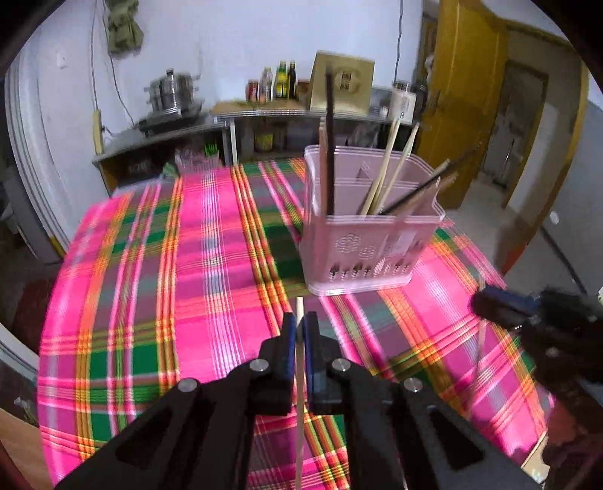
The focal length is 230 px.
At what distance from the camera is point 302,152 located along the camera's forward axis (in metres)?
1.379

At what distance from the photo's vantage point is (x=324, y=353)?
3.41 inches

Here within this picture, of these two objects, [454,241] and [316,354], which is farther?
[454,241]

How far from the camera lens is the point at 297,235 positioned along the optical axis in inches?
13.50

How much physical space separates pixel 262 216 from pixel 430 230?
254 millimetres

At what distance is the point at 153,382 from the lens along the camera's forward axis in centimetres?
18.1

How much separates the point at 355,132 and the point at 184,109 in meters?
1.023

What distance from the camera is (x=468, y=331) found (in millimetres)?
235

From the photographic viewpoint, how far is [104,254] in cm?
29.4

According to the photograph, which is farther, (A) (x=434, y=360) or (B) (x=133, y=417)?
(A) (x=434, y=360)

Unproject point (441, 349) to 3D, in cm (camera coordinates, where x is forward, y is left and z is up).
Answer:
(22.1, -17.0, -10.7)

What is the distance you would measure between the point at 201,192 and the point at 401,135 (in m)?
1.356

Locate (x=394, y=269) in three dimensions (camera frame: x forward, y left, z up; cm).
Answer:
(26.9, -11.9, -1.3)

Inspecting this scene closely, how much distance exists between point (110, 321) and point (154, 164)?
110.0 cm

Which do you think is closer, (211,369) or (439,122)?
(211,369)

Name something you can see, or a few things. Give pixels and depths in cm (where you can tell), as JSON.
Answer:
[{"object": "yellow door", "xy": [464, 106], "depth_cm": 101.5}, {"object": "light wooden chopstick", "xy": [300, 396]}, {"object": "pink utensil basket", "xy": [371, 241], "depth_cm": 22.4}]

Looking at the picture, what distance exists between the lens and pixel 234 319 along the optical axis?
0.798 feet

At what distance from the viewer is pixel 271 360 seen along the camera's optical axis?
0.272 ft
